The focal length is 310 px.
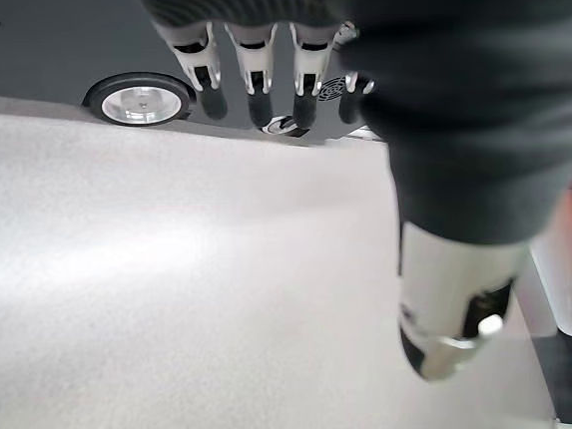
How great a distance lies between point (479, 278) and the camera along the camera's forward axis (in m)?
0.066

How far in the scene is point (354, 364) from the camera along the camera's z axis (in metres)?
0.679

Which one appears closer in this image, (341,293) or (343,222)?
(341,293)

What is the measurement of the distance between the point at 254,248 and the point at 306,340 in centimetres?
21.7

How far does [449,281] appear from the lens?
68 millimetres

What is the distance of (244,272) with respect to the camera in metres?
0.610

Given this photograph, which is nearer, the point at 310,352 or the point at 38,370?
the point at 38,370

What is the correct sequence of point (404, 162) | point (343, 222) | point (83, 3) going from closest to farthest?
point (404, 162)
point (83, 3)
point (343, 222)

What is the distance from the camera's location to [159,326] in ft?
1.596

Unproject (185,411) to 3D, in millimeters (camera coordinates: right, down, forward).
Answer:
(-149, 293, 460)

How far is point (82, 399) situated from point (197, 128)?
0.516 meters

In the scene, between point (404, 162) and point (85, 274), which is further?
point (85, 274)

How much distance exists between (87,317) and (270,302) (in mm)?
305

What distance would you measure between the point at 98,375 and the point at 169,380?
3.75 inches

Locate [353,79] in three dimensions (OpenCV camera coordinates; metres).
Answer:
(0.022, -0.044, 0.103)

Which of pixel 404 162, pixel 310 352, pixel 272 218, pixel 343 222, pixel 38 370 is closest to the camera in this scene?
pixel 404 162

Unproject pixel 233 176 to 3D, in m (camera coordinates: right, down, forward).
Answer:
(-0.116, -0.084, 0.690)

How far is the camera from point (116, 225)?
506mm

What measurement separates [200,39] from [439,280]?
0.359 ft

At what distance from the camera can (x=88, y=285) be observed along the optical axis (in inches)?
17.81

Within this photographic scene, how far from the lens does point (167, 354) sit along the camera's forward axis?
476 mm

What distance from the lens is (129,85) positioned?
0.489 metres

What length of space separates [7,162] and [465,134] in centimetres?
58.3
